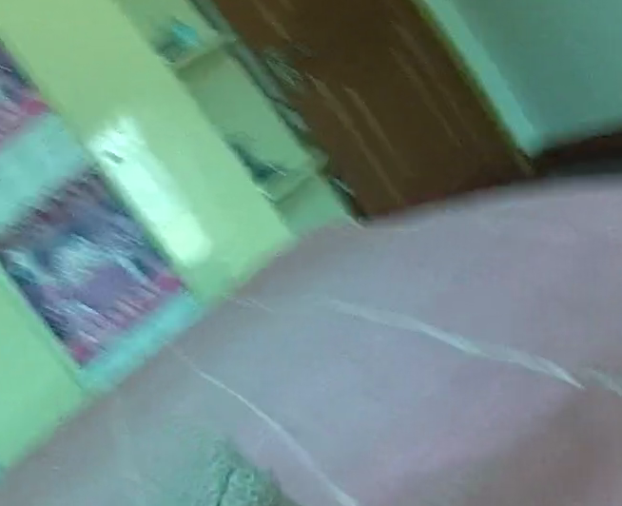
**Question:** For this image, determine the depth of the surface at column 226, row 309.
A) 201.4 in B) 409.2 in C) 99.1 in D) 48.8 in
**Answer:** D)

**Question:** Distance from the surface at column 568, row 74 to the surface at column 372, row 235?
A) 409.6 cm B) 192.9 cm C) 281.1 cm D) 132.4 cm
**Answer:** B)

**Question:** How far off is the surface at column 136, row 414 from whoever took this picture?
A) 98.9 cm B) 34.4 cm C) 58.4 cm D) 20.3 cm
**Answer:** A)

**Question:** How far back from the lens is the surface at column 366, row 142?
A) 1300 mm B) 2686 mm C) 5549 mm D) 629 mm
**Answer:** B)

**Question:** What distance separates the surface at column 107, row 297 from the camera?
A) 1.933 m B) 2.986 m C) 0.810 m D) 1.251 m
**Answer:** A)

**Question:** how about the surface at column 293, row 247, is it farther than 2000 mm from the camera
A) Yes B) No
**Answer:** B)

